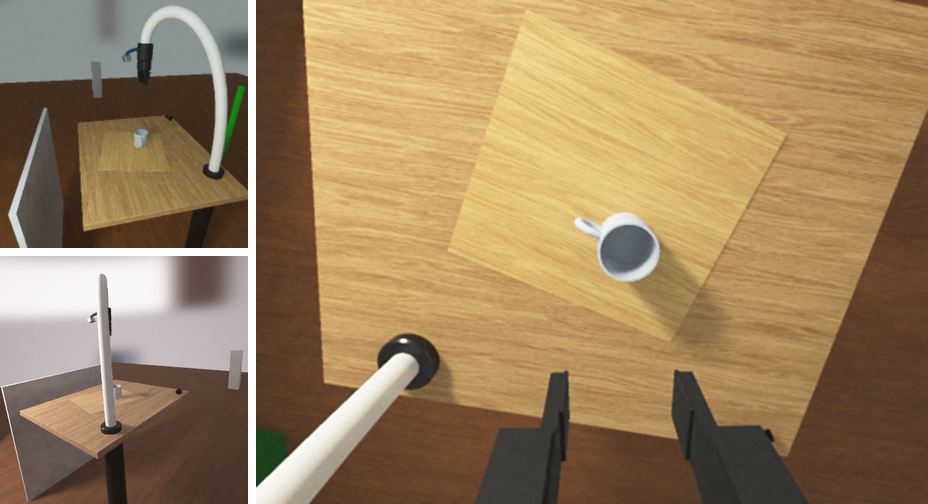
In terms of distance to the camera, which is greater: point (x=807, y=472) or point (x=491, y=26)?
point (x=807, y=472)
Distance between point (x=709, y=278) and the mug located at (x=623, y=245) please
13.6 cm
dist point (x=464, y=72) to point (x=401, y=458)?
178.2 cm
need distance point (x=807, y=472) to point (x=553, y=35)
196.0 cm
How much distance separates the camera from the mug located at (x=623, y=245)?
46.6 cm
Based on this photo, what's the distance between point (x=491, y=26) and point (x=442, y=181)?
20.3 cm
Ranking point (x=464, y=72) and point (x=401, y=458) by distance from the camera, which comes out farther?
point (x=401, y=458)
